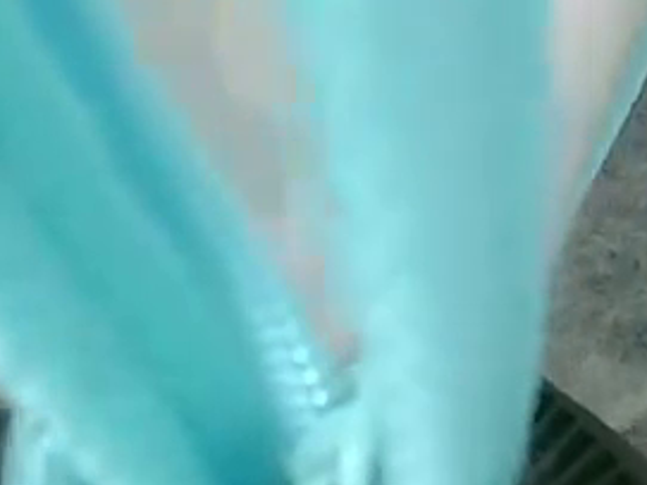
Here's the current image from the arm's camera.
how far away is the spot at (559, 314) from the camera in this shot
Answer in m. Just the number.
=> 0.213
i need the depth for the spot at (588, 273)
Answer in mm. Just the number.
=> 212
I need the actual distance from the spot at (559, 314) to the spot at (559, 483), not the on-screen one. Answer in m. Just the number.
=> 0.107
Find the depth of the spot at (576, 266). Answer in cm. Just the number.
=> 21.3
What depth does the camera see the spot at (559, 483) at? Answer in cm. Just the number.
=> 10.8
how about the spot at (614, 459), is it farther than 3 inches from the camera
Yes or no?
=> Yes
